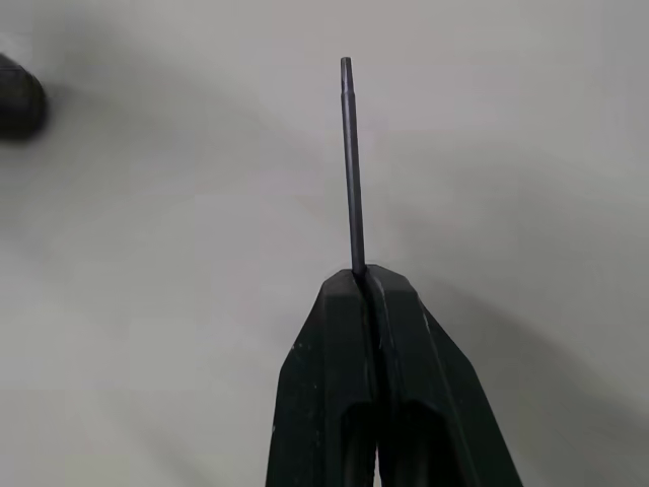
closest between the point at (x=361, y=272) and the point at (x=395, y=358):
point at (x=395, y=358)
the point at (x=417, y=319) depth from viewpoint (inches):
3
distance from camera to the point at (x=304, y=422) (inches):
2
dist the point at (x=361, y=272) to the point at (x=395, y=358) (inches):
1
